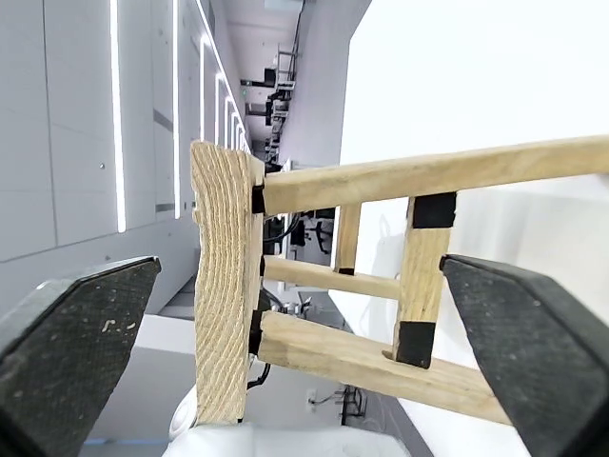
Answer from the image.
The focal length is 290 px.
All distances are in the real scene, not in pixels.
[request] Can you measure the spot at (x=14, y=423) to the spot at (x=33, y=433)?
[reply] 0.5 cm
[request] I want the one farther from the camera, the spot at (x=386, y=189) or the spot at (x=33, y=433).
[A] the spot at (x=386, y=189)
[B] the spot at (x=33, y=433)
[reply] A
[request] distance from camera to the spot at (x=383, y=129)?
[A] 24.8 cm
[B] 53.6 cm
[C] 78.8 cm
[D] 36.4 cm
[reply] B
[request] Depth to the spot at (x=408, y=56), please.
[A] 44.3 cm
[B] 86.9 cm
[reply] A
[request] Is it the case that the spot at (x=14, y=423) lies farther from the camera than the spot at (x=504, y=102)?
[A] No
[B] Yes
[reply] A
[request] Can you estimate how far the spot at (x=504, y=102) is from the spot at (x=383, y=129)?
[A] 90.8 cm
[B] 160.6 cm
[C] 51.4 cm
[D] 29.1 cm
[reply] D
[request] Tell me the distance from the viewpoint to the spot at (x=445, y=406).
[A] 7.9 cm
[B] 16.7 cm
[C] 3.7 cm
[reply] B
